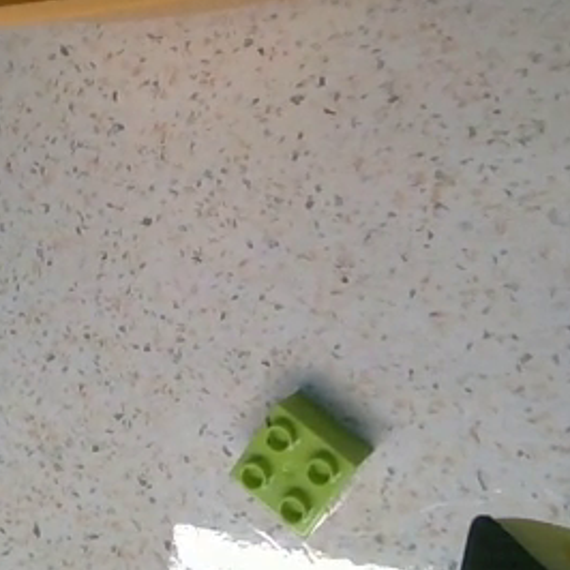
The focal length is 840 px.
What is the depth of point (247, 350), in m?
0.291
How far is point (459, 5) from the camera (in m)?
0.250
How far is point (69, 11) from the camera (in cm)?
23.8
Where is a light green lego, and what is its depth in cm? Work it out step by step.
Pixel: (301, 461)
Edge pixels: (265, 504), (335, 415)
Span in the image = sqrt((335 - 265)**2 + (504 - 415)**2) = 113 px
True span ~ 3.6 cm
Depth = focal length * true span / span in the image = 840 * 3.6 / 113 = 26.8 cm
